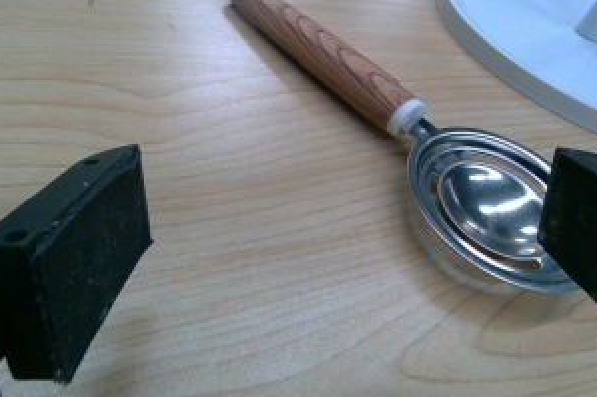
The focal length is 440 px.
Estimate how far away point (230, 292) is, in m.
0.122
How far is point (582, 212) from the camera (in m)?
0.090
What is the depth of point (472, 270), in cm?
14.6
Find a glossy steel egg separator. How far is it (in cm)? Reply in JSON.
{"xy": [478, 176], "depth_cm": 16.1}
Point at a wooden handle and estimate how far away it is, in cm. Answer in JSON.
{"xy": [360, 82], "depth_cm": 17.9}
